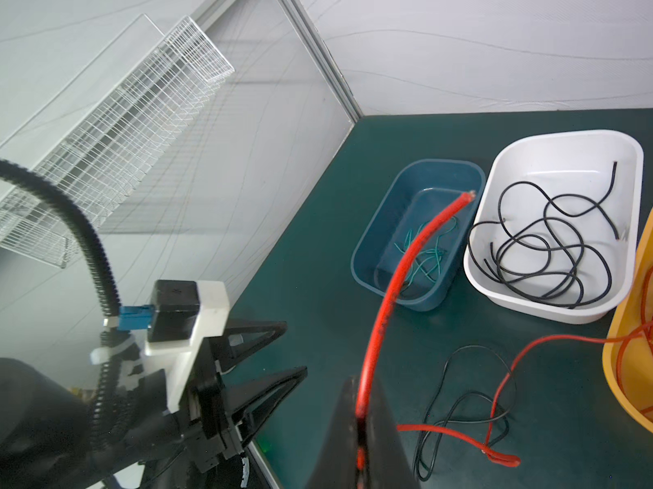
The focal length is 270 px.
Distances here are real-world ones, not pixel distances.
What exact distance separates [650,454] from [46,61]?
0.878 meters

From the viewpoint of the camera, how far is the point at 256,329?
30.2cm

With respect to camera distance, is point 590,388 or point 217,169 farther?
point 217,169

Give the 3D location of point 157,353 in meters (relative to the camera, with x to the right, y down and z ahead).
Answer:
(-0.111, 0.068, 0.201)

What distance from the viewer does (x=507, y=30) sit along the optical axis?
0.404 metres

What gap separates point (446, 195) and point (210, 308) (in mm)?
430

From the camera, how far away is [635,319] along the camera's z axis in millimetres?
256

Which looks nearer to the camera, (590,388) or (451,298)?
(590,388)

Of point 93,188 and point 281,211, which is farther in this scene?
point 281,211

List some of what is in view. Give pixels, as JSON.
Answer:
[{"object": "red cable", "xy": [384, 316]}]

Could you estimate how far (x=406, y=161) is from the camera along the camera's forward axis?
601 mm

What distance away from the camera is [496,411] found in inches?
11.96

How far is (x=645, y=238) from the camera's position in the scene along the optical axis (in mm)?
239

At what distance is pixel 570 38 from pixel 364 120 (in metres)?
0.501

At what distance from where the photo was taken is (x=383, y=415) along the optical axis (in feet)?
0.241

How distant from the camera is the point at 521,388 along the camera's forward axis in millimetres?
298

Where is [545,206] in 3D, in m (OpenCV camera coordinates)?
(0.326, -0.053, 0.369)

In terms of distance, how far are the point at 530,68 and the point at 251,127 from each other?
22.80 inches
